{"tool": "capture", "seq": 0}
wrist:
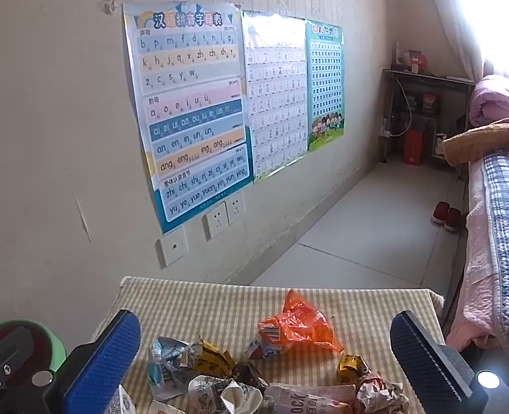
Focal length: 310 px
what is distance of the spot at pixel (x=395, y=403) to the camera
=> ~25.5 centimeters
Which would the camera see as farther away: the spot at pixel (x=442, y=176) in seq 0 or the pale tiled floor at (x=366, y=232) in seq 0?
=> The spot at pixel (x=442, y=176) in seq 0
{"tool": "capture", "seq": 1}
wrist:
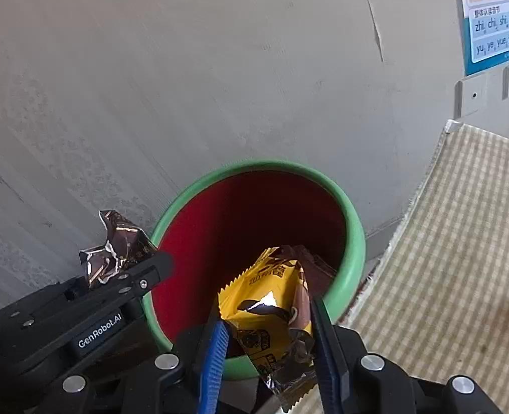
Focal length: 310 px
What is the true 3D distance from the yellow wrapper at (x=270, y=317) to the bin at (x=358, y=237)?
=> ~17.6 centimeters
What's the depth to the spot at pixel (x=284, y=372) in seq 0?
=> ~35.9 centimeters
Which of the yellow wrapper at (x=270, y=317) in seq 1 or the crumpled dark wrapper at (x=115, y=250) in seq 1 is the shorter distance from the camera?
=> The yellow wrapper
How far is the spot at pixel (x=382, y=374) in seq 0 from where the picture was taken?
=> ~33.1 centimeters
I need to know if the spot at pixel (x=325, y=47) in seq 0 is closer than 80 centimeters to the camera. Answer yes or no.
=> No
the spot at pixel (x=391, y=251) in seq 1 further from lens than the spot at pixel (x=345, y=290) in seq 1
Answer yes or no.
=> Yes
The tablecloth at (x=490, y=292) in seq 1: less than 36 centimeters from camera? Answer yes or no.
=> Yes
